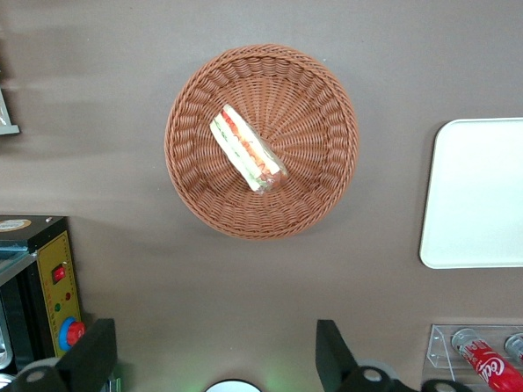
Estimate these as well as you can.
Going 300 millimetres along the direction the fingers point: short of the reddish-brown wicker basket @ (x=286, y=94) still? (Y/N) Y
What planar nudge makes the fingers point straight at the reddish-brown wicker basket @ (x=286, y=94) in mm? right 80 millimetres / up 177 millimetres
